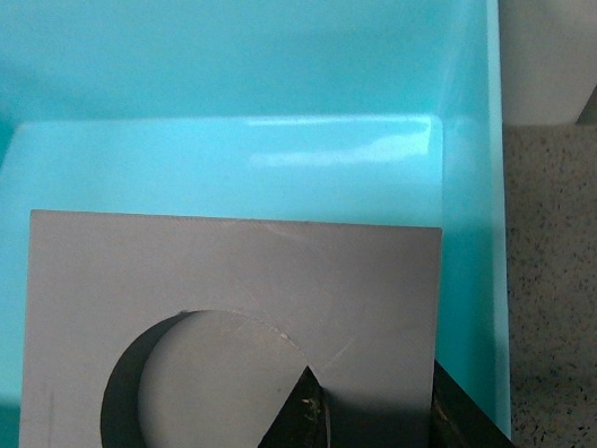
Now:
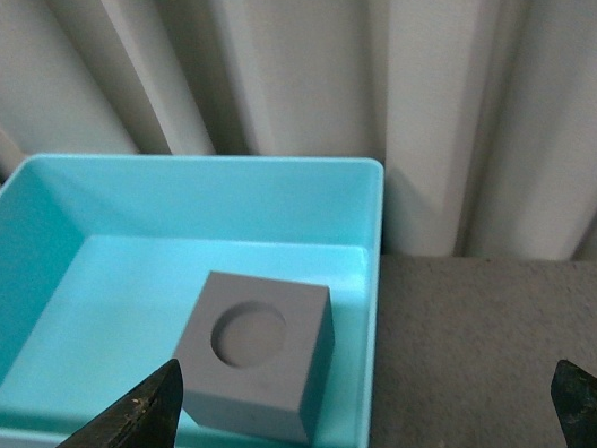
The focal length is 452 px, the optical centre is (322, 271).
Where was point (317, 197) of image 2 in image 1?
[359, 33]
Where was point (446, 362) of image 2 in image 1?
[578, 308]
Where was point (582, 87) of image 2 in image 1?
out of view
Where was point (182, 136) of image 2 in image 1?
out of view
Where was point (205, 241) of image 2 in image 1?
[187, 121]
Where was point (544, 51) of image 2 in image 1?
out of view
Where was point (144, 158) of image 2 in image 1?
out of view
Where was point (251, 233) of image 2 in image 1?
[255, 104]
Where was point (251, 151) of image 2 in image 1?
out of view
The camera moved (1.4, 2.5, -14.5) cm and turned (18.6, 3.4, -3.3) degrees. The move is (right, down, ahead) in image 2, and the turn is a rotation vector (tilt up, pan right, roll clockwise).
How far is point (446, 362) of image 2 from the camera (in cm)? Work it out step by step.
In image 1: (578, 308)
Lens distortion: small
With the camera's turn undone = (578, 308) rotated by (-18.6, -3.4, 3.3) degrees = (557, 477)
Parallax in y = 477 − 362 = 115 px
Pixels from centre = 477 − 271 = 206 px
Depth = (focal length × move down − pixels from centre × move ahead) / parallax = (452 × 2.5 − 206 × (-14.5)) / 115 = (1130 − (-2987)) / 115 = 4117 / 115 = 35.8 cm
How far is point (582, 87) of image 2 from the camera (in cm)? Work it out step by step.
In image 1: out of view, so can't triangulate
Depth ≈ 29.6 cm
